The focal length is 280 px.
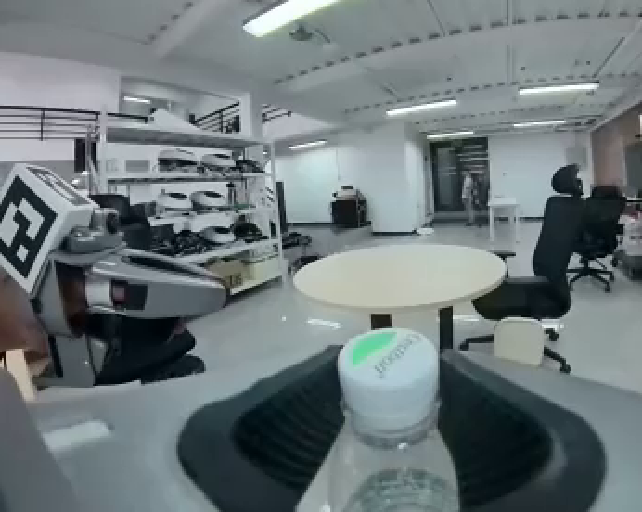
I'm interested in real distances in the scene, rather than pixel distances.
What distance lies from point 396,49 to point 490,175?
352.3 cm

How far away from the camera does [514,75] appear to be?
9.299ft

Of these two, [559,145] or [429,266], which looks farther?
[559,145]

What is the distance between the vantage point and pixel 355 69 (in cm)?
289.6

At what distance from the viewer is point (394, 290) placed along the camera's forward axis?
0.920m

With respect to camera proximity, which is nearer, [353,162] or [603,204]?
[603,204]

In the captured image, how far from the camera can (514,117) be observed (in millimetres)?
4088

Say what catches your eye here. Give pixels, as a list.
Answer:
- white-and-green cap [390, 384]

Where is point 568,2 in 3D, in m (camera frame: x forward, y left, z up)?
(1.221, -2.024, 2.214)

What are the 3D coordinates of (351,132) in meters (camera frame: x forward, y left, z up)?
(5.269, -0.542, 2.460)

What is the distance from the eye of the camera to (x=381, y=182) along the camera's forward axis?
17.454ft

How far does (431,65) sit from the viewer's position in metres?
2.892

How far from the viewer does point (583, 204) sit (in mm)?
922

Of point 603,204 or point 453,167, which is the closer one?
point 603,204

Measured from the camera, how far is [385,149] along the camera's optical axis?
504.9cm

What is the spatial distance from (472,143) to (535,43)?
2.786m

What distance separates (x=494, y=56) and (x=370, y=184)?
3.337 m

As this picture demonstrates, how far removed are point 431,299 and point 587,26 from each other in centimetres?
313.5
